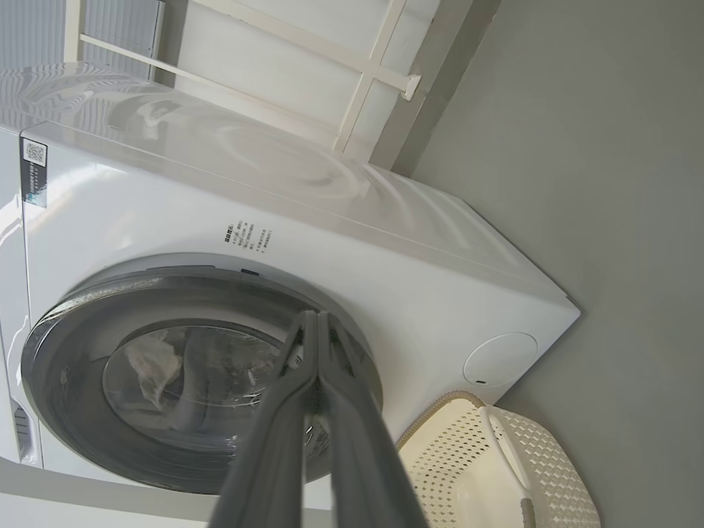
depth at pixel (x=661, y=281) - 44.4 cm
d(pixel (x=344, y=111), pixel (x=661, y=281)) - 88.7 cm
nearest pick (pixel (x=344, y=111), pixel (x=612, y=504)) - Pixel (x=612, y=504)
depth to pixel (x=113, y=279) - 34.1 cm
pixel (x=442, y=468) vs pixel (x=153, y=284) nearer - Pixel (x=153, y=284)
